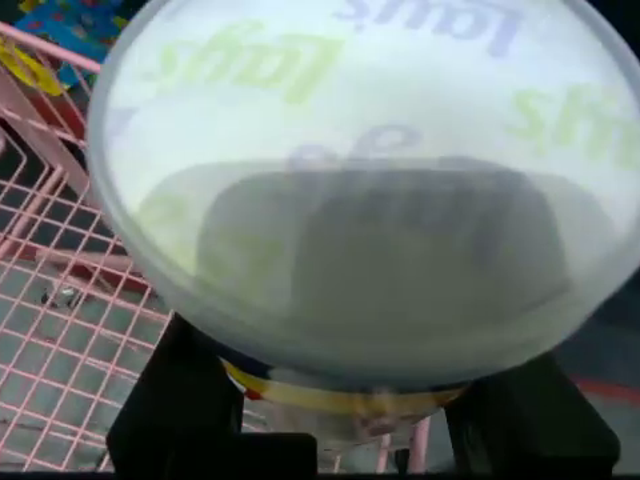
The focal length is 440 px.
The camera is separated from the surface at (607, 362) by 886 mm.
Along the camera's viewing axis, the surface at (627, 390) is 852 mm out.
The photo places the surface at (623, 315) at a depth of 938 mm.
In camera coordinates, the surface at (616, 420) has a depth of 897 mm.
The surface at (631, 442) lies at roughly 883 mm from the camera.
